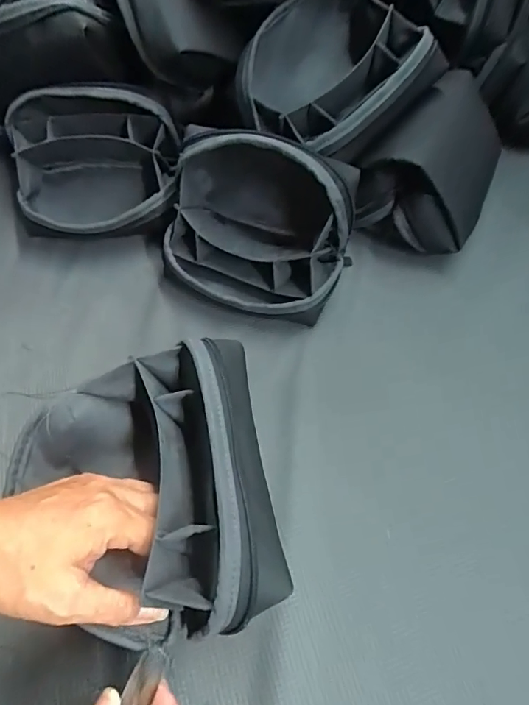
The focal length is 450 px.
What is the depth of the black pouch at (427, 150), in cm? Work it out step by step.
Edges: (469, 72), (399, 243)
Actual span ≈ 17.9 cm
Apparent span = √((469 - 399)² + (243 - 72)²) = 185 px
Depth = focal length · actual span / apparent span = 450 · 17.9 / 185 = 43.5 cm
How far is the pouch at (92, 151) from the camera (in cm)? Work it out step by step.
Edges: (9, 140), (180, 140)
Actual span ≈ 16.9 cm
Apparent span = 180 - 9 = 171 px
Depth = focal length · actual span / apparent span = 450 · 16.9 / 171 = 44.5 cm
